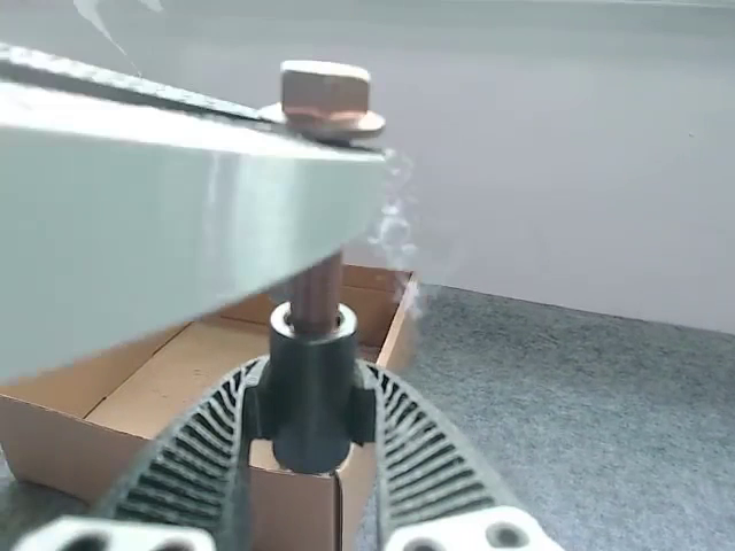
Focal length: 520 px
Question: Need depth of the point at (415,452) from the camera.
Answer: As far as I can tell, the point at (415,452) is 9.2 cm from the camera.

Question: Who is nearer to the camera, the point at (658,233) or the point at (590,499)?
Answer: Of the point at (658,233) and the point at (590,499), nearest the camera position is the point at (590,499).

Question: Who is nearer to the camera, the point at (397,406) or the point at (687,320)?
Answer: The nearer to the camera, of the point at (397,406) and the point at (687,320), is the point at (397,406).

Question: Range to the point at (445,406)?
Answer: The point at (445,406) lies at roughly 34.1 cm from the camera.

Question: Estimate the real-world distance between the point at (415,452) and the point at (445,406).
Answer: Between the point at (415,452) and the point at (445,406), the distance is 26.0 cm.

Question: Depth to the point at (364,98), please.
Answer: The distance between the lens and the point at (364,98) is 8.8 cm.

